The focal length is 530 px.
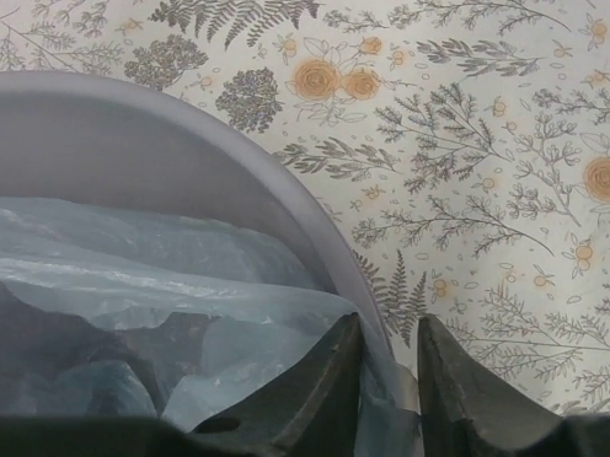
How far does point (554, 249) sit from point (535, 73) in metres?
0.157

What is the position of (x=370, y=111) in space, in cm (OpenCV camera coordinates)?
(5.8, -10.0, 45.9)

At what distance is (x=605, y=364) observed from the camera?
365 millimetres

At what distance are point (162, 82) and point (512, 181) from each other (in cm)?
31.9

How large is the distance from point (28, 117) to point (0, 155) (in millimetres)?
21

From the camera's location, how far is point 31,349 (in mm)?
204

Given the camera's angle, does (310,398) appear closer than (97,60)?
Yes

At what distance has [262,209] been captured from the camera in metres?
0.177

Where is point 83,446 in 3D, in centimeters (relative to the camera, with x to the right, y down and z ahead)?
(-1.4, 1.4, 3.4)

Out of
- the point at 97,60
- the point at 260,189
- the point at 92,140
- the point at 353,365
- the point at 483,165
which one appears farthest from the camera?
the point at 97,60

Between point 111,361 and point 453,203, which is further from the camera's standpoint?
point 453,203

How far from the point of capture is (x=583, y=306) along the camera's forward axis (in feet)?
1.244

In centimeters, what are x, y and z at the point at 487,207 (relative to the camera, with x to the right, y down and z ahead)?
(14.8, -1.8, 41.6)

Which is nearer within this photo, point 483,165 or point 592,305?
point 592,305

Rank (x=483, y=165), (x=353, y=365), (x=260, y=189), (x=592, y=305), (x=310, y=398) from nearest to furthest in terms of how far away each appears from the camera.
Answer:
(x=310, y=398) → (x=353, y=365) → (x=260, y=189) → (x=592, y=305) → (x=483, y=165)

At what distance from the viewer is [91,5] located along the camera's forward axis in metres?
0.544

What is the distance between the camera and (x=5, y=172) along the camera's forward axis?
21.3 cm

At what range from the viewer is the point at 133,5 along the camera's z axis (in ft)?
1.756

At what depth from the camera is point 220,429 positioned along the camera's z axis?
0.246 feet

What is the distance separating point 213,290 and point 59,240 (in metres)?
0.064

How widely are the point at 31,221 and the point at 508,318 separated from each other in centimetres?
32.2

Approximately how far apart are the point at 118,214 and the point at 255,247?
0.057m

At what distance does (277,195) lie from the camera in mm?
163
